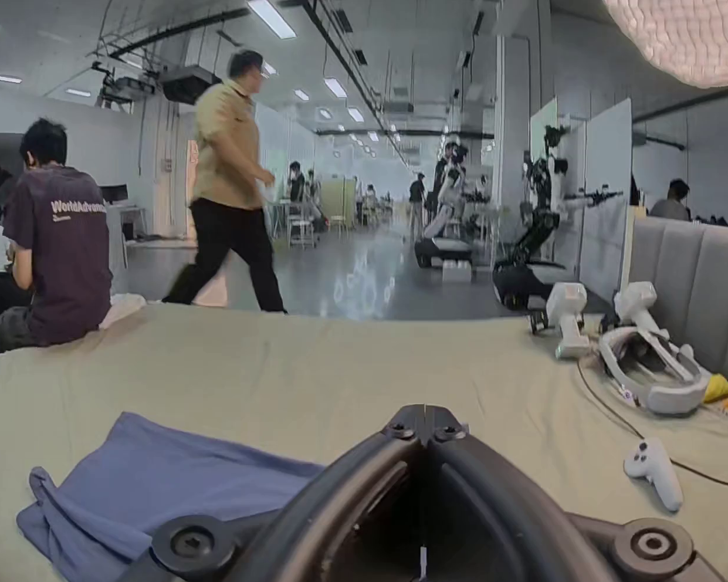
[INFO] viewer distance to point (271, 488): 40 centimeters
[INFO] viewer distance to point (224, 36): 539 centimeters
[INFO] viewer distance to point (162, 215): 655 centimeters
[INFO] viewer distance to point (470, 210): 422 centimeters
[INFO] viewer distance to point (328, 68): 615 centimeters
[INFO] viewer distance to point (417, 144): 678 centimeters
